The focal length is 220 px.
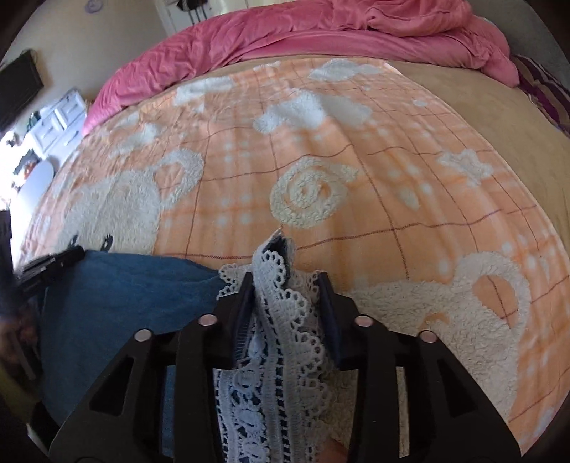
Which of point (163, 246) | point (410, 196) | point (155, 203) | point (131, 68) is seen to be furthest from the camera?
point (131, 68)

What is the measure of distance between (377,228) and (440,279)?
53 mm

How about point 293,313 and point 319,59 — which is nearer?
point 293,313

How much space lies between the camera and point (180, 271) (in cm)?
14.0

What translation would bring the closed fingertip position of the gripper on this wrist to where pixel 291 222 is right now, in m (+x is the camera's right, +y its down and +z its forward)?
(0.004, -0.040, 0.020)

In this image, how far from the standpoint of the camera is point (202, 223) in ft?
0.553

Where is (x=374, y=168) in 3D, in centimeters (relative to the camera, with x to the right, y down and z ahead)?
(7.1, -4.6, 15.7)

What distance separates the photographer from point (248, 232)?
0.153 m

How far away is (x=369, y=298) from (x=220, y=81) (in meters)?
0.443

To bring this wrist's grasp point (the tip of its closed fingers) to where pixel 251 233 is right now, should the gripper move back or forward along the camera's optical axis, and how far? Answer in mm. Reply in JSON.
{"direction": "forward", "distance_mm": 23}

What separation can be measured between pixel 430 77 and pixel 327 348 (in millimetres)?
484

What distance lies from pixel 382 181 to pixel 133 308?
0.673 feet

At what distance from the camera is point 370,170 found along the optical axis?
0.157 metres

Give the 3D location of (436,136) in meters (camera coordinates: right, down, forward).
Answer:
(0.158, -0.094, 0.173)

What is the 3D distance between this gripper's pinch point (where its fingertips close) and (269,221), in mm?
49

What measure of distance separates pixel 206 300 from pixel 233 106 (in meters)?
0.278

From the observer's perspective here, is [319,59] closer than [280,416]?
No

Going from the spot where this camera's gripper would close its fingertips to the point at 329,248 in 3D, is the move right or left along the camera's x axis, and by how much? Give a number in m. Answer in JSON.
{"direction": "right", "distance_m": 0.027}

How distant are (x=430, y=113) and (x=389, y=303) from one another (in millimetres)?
242

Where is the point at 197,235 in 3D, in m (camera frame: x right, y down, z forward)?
(-0.068, 0.006, 0.163)

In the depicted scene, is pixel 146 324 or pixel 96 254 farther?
pixel 96 254

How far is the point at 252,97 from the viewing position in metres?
0.294

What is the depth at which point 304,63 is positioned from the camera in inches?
12.64

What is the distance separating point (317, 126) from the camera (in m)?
0.202

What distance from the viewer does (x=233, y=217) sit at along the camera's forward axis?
16.5 centimetres

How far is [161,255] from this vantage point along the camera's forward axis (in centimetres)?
16.0

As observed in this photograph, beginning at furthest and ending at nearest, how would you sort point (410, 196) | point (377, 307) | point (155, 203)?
point (155, 203) > point (410, 196) > point (377, 307)
